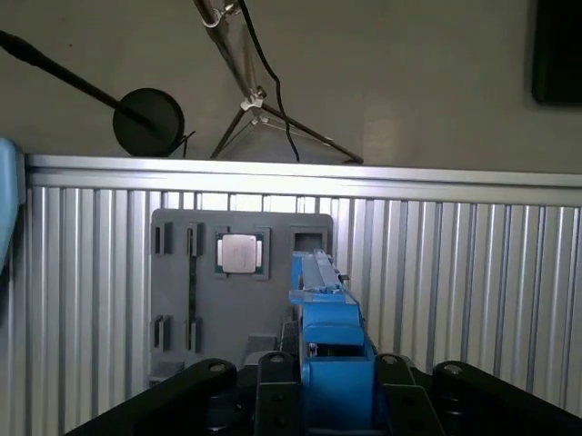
Give me the range from the camera to pixel (170, 50). I need it in centimeters. Just the number. -> 119.8
Need depth of pixel (94, 265) from the camera. I need it in centimeters. Just the number. -> 41.7
From the camera, how far is pixel (132, 151) in centimeters? Just the number. -> 115.5
How far is pixel (307, 157) from me, looking through this camera in centimeters? Just the number. -> 118.7
Depth of pixel (297, 36) from the viewer in centimeters? Just the number. -> 120.6
